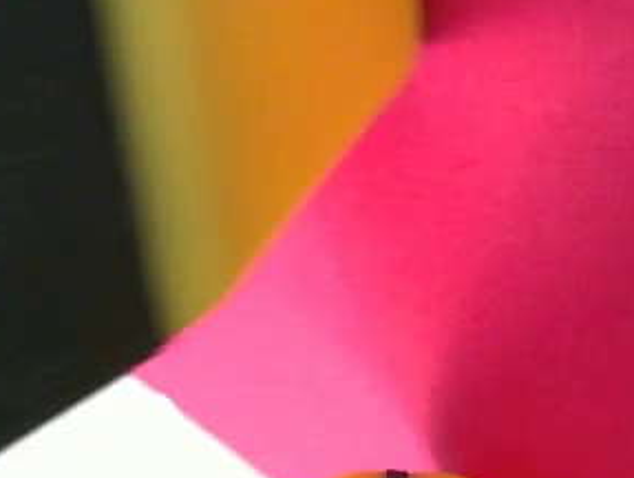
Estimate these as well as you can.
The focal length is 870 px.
Question: If I'm looking through this camera, how far away is the spot at pixel (487, 158) in cm? Tell me briefly.
Answer: Close to 8.4 cm.

Question: Work out how far the spot at pixel (487, 158) is from the spot at pixel (286, 381). Give it in cm. Tell me briefly.
Answer: About 4.8 cm.

Question: Compared with the spot at pixel (303, 87), is the spot at pixel (389, 425) closer to the camera? (Y/N)
Answer: N

Question: camera to the spot at pixel (458, 29) distance pls
Give it in cm. Tell me briefly.
Answer: Estimated at 8.0 cm.

